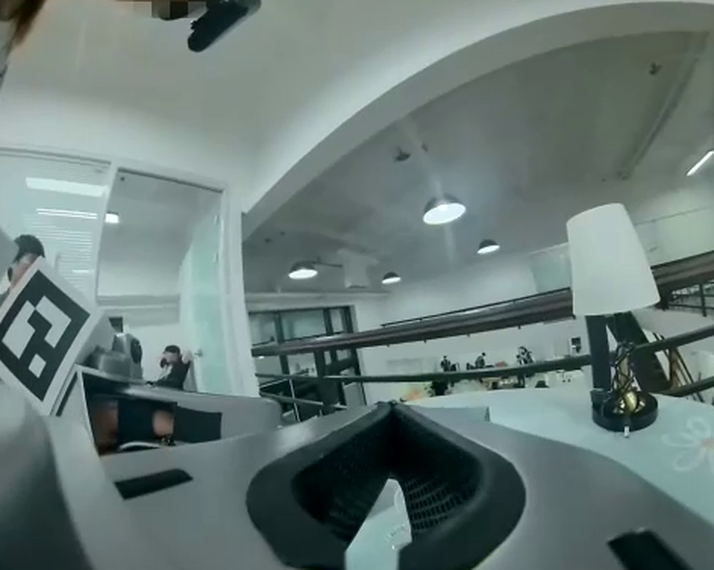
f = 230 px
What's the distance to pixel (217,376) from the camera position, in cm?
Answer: roughly 174 centimetres
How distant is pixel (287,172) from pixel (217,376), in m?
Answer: roughly 1.68 metres
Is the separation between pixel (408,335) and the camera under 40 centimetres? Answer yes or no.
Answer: no
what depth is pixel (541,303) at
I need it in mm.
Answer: roughly 595 millimetres
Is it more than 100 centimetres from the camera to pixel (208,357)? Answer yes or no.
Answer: yes
